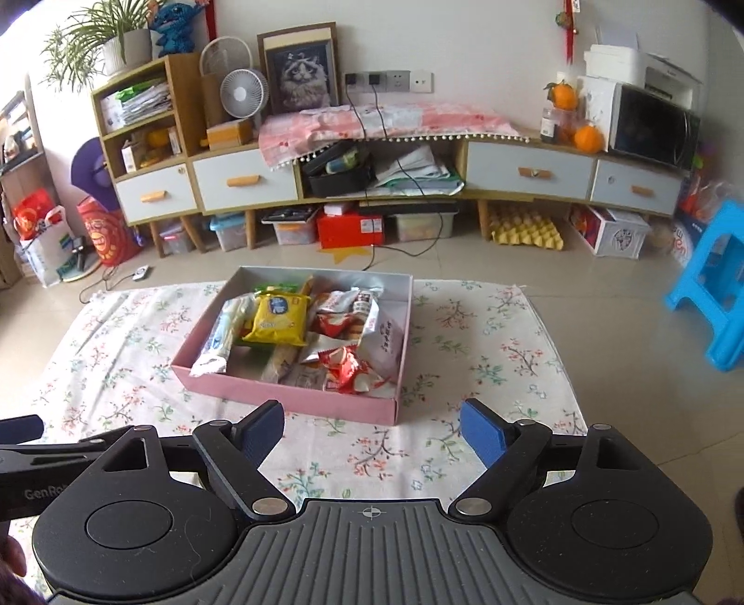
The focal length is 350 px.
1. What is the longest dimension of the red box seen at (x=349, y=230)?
About 8.8 inches.
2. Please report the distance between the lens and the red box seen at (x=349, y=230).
About 44.9 inches.
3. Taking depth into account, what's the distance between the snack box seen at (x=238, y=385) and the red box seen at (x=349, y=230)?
About 35.3 inches.
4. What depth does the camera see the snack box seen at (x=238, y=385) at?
About 12.8 inches.
